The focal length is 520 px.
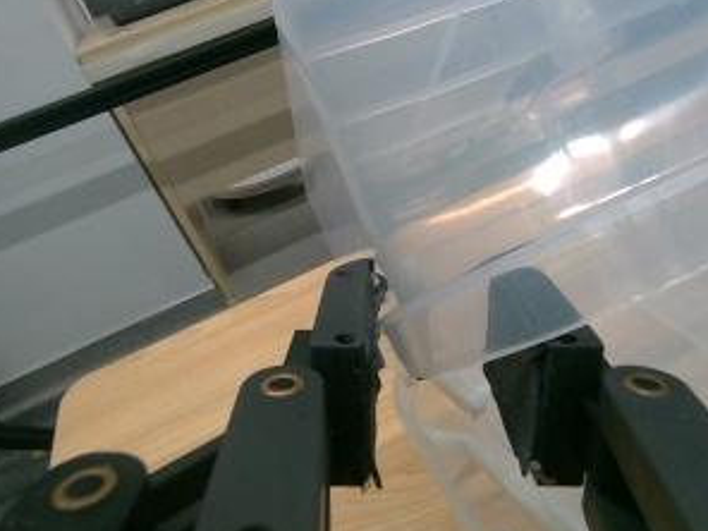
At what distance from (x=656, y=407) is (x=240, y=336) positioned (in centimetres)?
41.0

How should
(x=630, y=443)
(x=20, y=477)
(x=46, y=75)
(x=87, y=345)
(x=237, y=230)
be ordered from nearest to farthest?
(x=630, y=443) < (x=46, y=75) < (x=20, y=477) < (x=87, y=345) < (x=237, y=230)

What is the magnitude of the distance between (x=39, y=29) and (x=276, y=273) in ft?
2.70

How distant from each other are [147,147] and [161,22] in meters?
0.28

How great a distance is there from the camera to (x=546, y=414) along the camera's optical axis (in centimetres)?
7.9

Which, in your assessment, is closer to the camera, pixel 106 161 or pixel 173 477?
pixel 173 477

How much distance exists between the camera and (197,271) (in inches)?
57.20

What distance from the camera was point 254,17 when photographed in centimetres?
121.5

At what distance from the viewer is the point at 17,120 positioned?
0.88 m

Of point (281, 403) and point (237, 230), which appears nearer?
point (281, 403)

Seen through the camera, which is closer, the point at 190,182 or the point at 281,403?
the point at 281,403

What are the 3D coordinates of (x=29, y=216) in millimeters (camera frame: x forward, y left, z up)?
(1237, 756, 114)

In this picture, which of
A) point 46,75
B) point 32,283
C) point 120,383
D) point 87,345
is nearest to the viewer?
point 120,383

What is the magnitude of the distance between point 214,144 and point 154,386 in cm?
101.5

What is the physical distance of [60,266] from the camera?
51.74 inches

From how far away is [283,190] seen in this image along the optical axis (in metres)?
2.01

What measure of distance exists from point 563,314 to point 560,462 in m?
0.02

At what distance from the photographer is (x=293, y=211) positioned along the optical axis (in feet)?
6.11

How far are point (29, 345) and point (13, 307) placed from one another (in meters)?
0.12

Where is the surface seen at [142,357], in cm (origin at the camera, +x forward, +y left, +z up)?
(46.6, 18.7, -8.2)

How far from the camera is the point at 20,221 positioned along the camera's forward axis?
123.4cm

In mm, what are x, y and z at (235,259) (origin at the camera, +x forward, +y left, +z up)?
(1717, 386, 19)

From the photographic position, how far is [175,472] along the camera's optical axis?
0.07 metres
